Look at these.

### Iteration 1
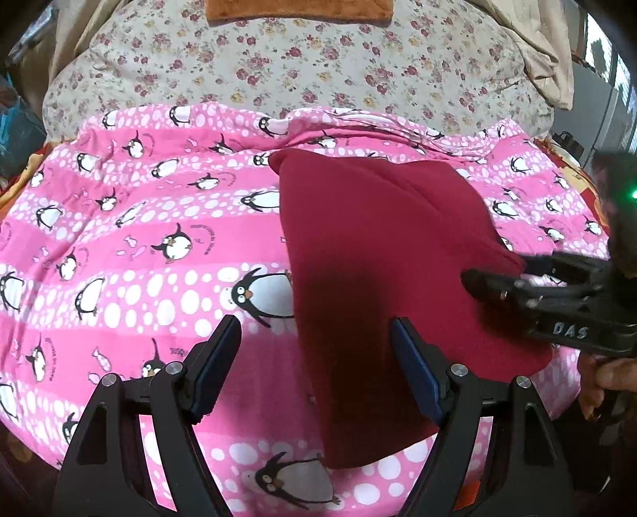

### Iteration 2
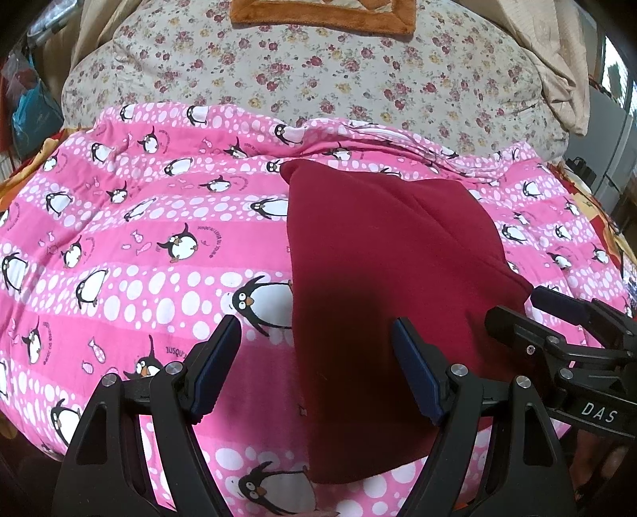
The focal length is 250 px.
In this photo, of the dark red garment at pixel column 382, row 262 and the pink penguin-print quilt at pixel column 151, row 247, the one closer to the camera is the dark red garment.
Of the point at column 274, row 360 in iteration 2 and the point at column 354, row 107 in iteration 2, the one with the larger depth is the point at column 354, row 107 in iteration 2.
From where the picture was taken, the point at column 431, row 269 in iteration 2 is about 14.9 cm away.
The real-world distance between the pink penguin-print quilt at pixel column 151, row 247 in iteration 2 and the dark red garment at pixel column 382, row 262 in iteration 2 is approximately 22.8 cm.
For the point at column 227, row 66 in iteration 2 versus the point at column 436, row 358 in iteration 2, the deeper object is the point at column 227, row 66 in iteration 2.
